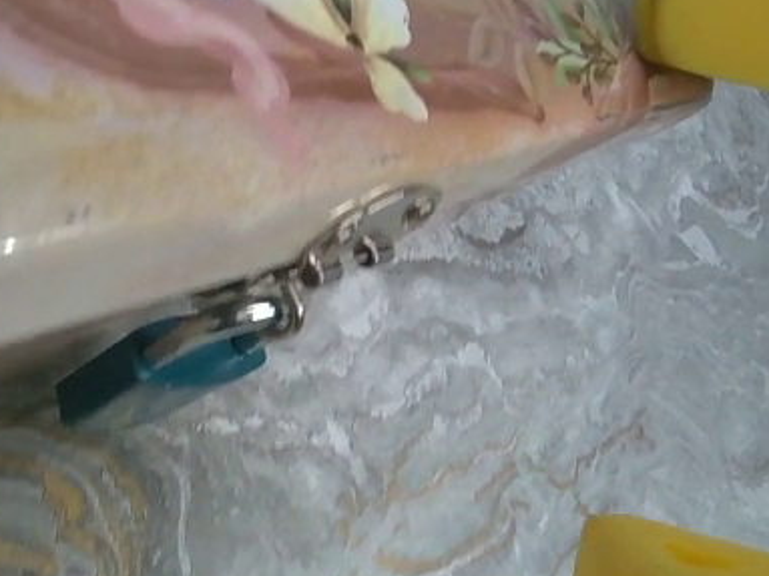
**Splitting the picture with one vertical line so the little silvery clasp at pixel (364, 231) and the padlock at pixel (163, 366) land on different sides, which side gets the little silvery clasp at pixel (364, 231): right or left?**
right

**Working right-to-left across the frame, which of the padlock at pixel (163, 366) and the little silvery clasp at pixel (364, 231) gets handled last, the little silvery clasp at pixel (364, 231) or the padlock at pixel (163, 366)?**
the padlock

